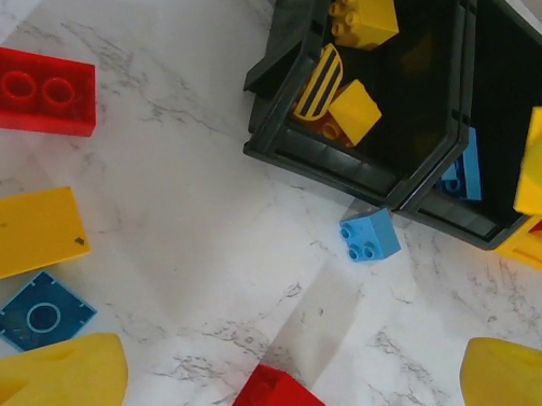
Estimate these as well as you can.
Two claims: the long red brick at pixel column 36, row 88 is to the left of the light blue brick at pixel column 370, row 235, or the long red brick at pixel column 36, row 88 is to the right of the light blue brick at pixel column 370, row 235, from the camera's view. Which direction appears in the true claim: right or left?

left

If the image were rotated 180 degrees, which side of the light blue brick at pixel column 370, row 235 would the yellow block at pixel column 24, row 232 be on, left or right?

right

